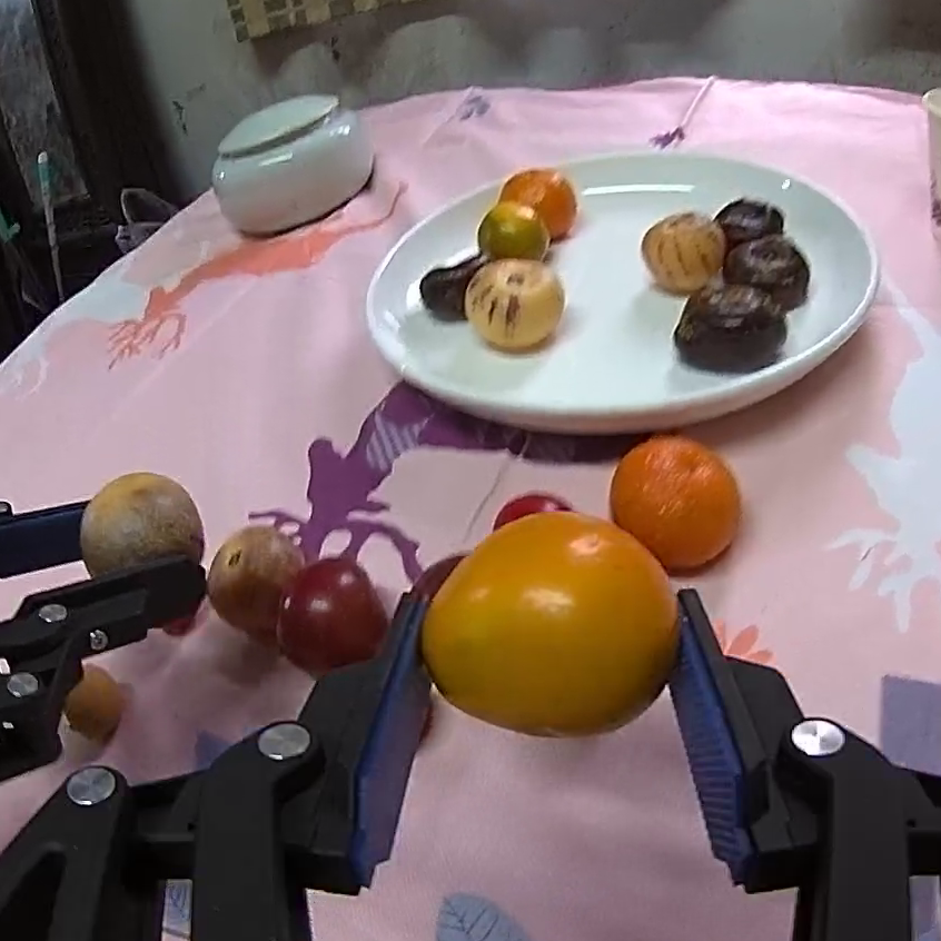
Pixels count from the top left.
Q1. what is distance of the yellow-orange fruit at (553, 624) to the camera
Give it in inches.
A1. ~3.8 in

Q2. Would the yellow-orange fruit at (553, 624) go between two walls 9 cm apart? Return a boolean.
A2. True

